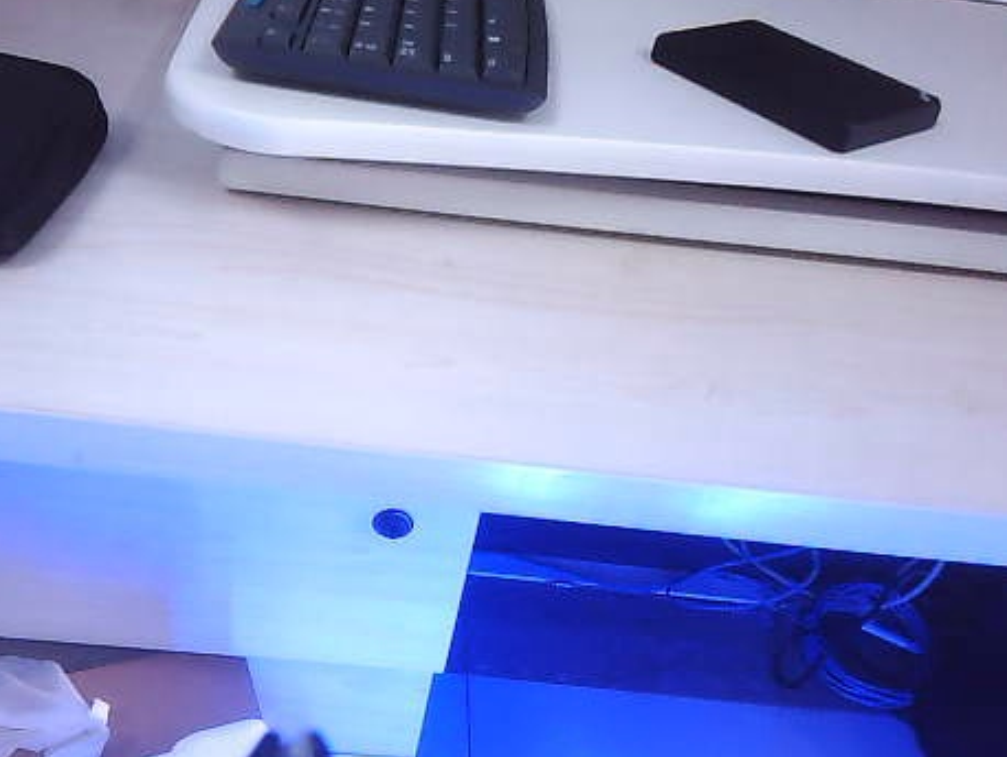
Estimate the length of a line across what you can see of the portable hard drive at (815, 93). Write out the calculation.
Actual size ~ 12.6 cm
Endpoints: (671, 32), (908, 133)
Apparent size = sqrt((908 - 671)**2 + (133 - 32)**2) = 258 px
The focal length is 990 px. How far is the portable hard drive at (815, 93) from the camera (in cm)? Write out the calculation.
Depth = focal length * actual size / apparent size = 990 * 12.6 / 258 = 48.3 cm
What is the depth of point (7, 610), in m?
0.623
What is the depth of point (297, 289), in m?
0.412
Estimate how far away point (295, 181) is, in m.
0.444
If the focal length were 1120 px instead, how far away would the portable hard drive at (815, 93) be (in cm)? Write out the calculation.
Depth = focal length * actual size / apparent size = 1120 * 12.6 / 258 = 54.7 cm
